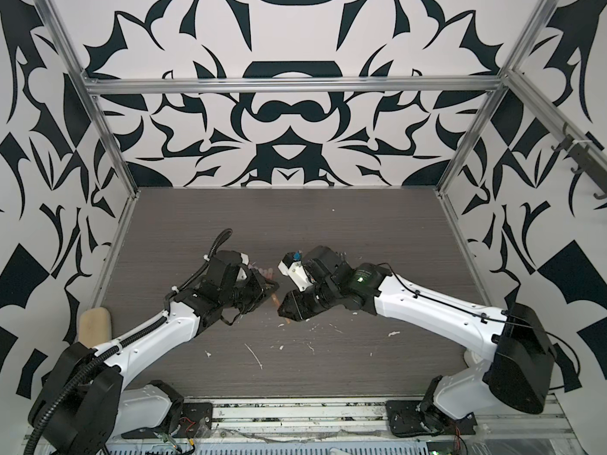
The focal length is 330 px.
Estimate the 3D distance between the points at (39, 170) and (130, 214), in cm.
42.9
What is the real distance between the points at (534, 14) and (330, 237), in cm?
78.1
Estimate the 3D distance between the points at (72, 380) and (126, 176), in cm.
86.4
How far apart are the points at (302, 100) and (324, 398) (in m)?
0.835
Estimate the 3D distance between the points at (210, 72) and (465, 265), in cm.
100.2
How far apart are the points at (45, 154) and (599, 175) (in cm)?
123.2
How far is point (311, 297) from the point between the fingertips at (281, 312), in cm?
13.0
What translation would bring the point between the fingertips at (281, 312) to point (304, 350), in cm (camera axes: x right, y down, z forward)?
6.2, 12.4, 8.7
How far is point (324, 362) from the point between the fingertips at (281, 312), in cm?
19.6
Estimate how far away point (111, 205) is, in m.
1.122
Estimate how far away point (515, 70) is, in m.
0.897
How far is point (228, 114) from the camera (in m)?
1.045
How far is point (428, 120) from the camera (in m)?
1.066
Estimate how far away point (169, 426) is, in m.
0.659
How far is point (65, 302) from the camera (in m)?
0.904
